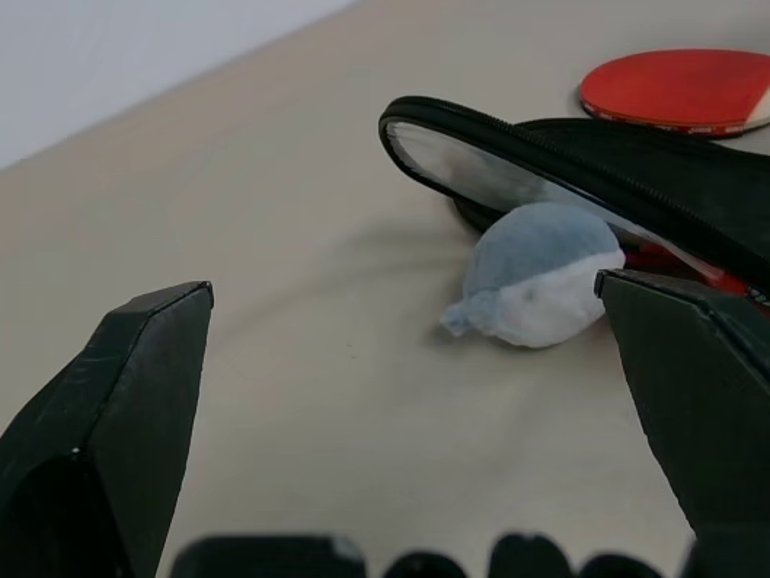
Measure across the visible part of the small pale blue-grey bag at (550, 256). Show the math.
True size ≈ 6.0 cm
Opposite edges: (508, 342), (576, 206)
Size in pixels = √((576 - 508)² + (342 - 206)²) = 152 px
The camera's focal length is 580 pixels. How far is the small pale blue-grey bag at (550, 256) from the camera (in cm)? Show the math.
Distance from the camera = focal length × true size / size in pixels = 580 × 6.0 / 152 = 22.9 cm
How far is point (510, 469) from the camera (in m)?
0.214
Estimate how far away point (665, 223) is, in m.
0.179
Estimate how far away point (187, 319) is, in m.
0.091
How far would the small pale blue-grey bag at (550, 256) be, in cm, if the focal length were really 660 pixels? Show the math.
Distance from the camera = focal length × true size / size in pixels = 660 × 6.0 / 152 = 26.1 cm
